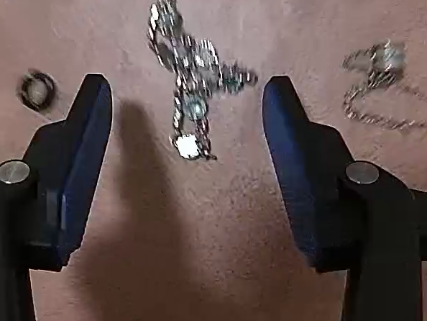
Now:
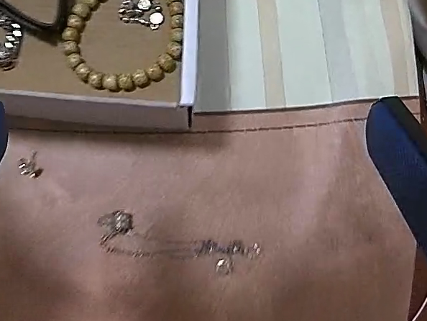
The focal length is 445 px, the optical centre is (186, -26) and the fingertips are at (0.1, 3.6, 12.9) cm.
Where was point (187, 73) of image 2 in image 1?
out of view
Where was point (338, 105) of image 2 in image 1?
out of view
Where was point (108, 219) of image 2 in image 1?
[361, 60]
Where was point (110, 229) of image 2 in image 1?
[364, 77]
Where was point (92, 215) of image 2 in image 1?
[332, 51]
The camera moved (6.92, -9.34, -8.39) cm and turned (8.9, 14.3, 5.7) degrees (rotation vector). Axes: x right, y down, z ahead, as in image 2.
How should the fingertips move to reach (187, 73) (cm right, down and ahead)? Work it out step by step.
Same point in image 1: out of view, so can't triangulate
Estimated depth ≈ 18.7 cm
Right of the camera = (x - centre x) * depth / focal length = (187 - 186) * 18.7 / 445 = 0.0 cm
Down from the camera = (y - centre y) * depth / focal length = (73 - (-26)) * 18.7 / 445 = 4.2 cm
Offset = (right, down, depth) - fingertips = (0.0, 4.2, 18.7) - (0.1, 3.6, 12.9) = (-0.1, 0.6, 5.8) cm
If I closed now, would that point be between the fingertips? no
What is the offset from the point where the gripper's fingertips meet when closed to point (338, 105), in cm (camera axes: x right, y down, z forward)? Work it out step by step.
Same point in image 1: out of view, so can't triangulate
Estimated depth ≈ 24.8 cm
Right of the camera ≈ 9.2 cm
Down from the camera ≈ 7.9 cm
Offset = (right, down, depth) - fingertips = (9.2, 7.9, 24.8) - (0.1, 3.6, 12.9) = (9.1, 4.3, 11.9) cm
If I closed now, would that point be between the fingertips? no
